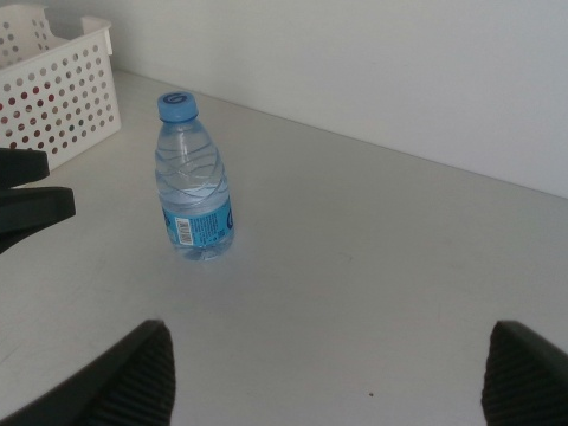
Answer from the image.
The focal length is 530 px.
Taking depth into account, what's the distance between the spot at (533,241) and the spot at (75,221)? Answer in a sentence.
The spot at (75,221) lies at a distance from the spot at (533,241) of about 49.5 centimeters.
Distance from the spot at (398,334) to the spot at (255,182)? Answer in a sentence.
The distance from the spot at (255,182) to the spot at (398,334) is 27.6 centimeters.
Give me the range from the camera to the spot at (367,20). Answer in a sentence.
The spot at (367,20) lies at roughly 62.0 centimeters from the camera.
